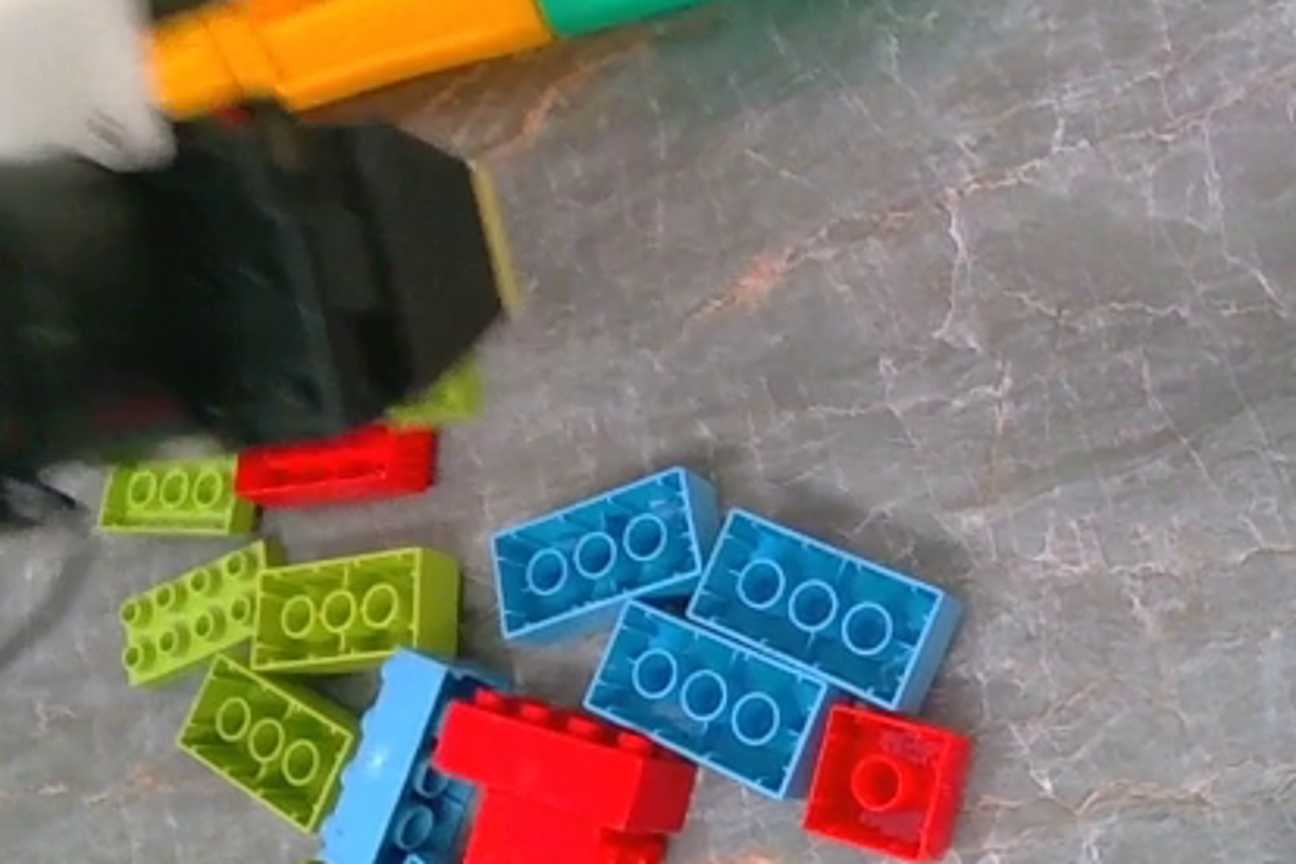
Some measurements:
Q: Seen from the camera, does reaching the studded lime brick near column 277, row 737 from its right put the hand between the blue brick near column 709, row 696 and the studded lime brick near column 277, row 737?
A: Yes.
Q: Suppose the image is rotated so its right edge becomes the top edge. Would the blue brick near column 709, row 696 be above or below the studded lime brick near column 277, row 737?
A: Above.
